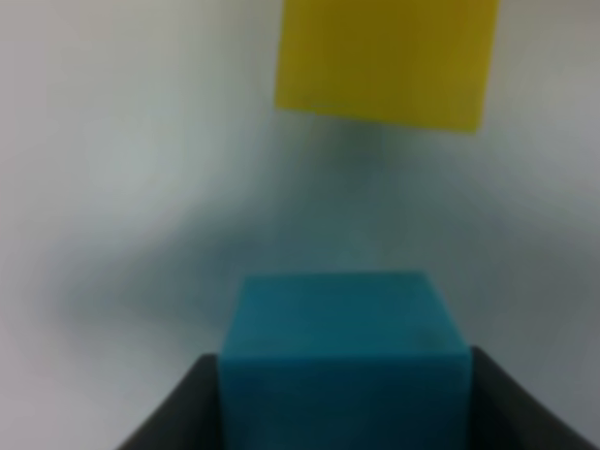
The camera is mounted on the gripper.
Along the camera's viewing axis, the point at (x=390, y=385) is 107 millimetres out.
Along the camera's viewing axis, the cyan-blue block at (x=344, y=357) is 107 millimetres out.
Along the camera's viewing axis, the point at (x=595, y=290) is 168 millimetres out.
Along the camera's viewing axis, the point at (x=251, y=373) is 107 millimetres out.
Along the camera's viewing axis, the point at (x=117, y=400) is 166 millimetres out.
